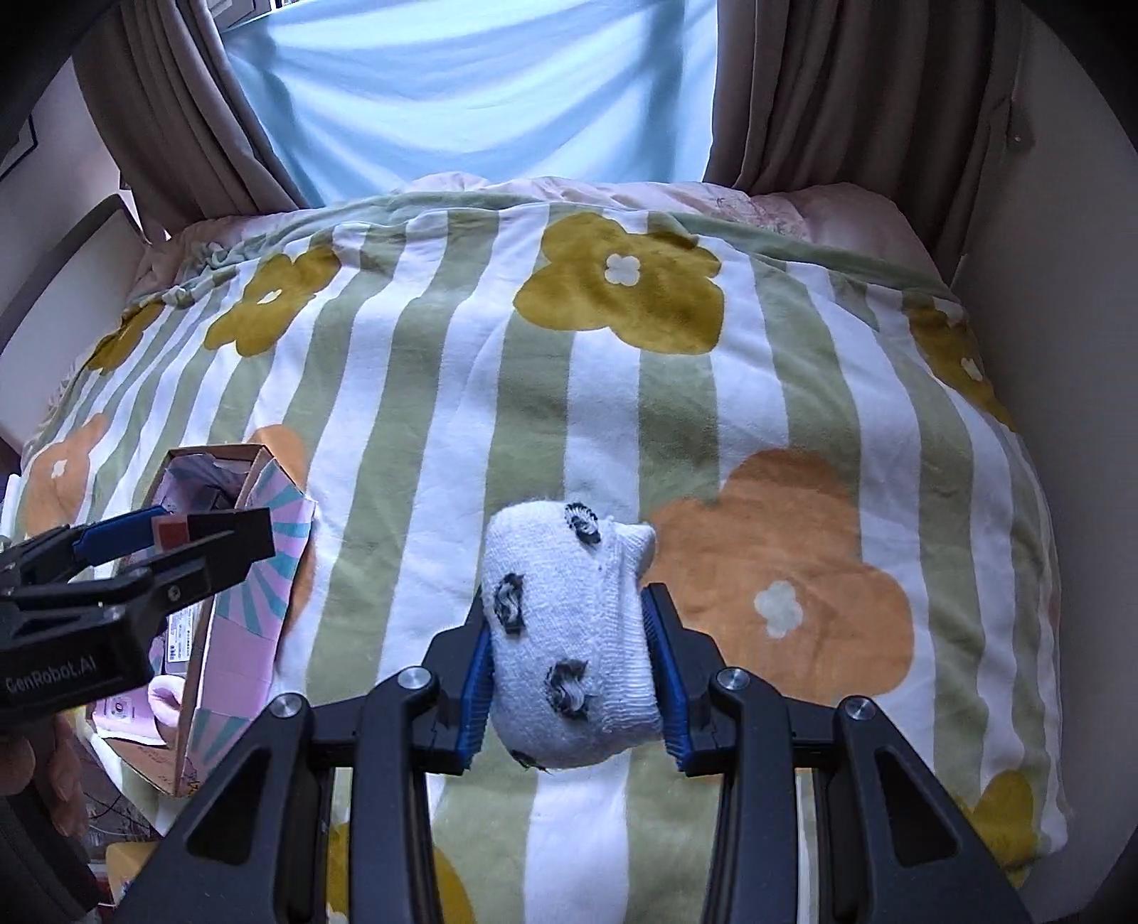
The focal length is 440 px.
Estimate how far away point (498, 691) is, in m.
0.090
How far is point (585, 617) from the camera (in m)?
0.090
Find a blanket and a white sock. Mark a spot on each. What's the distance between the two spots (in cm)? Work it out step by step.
Blanket: at (436, 360), depth ≈ 44.2 cm
White sock: at (575, 694), depth ≈ 8.2 cm
Gap across the image ≈ 22.9 cm
Depth gap = 44.2 - 8.2 = 36.0 cm
Straight-line distance = √(gap across the image² + depth gap²) = √(22.9² + 36.0²) = 42.7 cm
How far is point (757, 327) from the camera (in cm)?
41.3
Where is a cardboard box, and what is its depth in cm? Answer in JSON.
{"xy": [231, 637], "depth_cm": 25.9}
